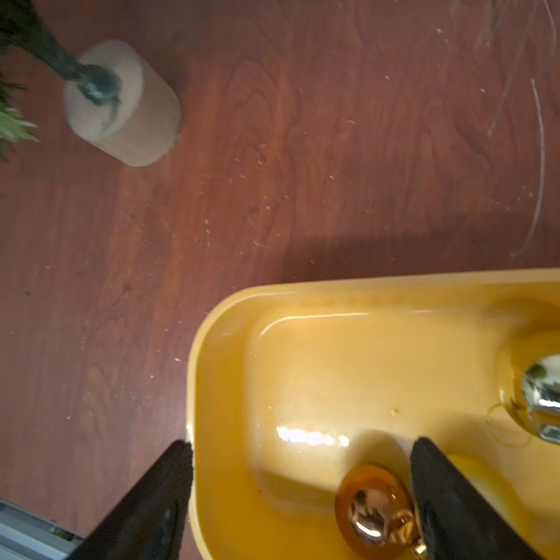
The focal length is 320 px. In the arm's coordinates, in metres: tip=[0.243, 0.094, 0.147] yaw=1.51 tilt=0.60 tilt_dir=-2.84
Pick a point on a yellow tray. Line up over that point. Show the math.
Yellow tray: at (332, 370)
Where the gripper would land: (350, 372)
Error right in the picture ≈ -0.013 m
Error up in the picture ≈ 0.000 m
Picture right, in the arm's axes = (cos(yaw), sin(yaw)) = (cos(1.51), sin(1.51)) = (0.061, 0.998)
Picture up, in the arm's axes = (-sin(yaw), cos(yaw)) = (-0.998, 0.061)
Move = error right × picture right + error up × picture up = -0.013 × (0.061, 0.998) + 0.000 × (-0.998, 0.061) = (-0.001, -0.013) m
Goal = tip + move = (0.243, 0.094) + (-0.001, -0.013) = (0.242, 0.081) m
Distance to move = √((-0.001)² + (-0.013)²) = 0.013 m
Lined up already (within 0.02 m)? 0.013 < 0.02, so yes
